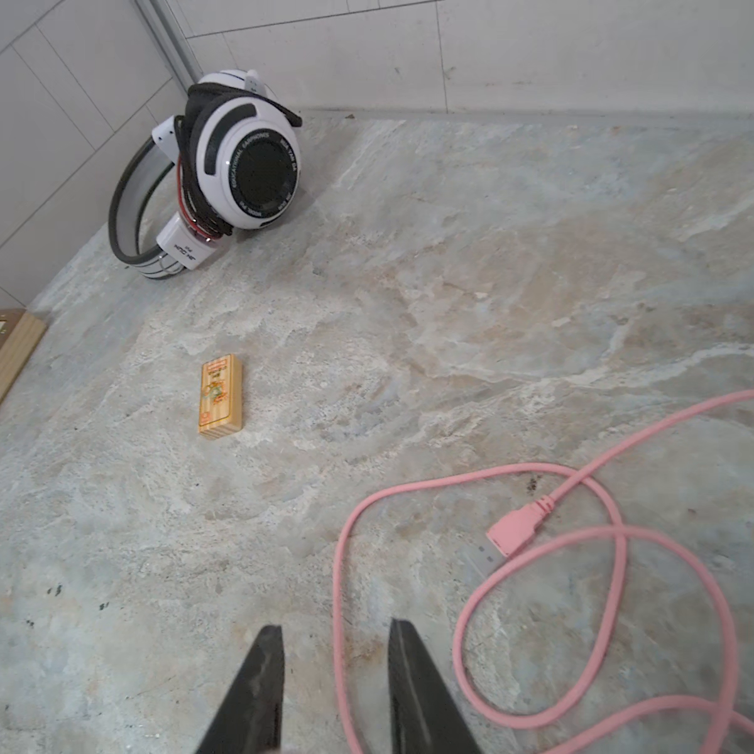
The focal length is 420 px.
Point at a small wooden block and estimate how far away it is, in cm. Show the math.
Pixel: (220, 396)
Edges: (219, 358), (221, 436)
Apparent size = √((221 - 219)² + (436 - 358)²) = 78 px
True size ≈ 6.0 cm
Distance from the camera = focal length × true size / apparent size = 420 × 6.0 / 78 = 32.3 cm
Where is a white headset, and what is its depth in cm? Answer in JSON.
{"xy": [250, 170], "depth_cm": 36.0}
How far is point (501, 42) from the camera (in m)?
0.362
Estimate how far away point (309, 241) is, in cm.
38.6
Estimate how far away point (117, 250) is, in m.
0.438
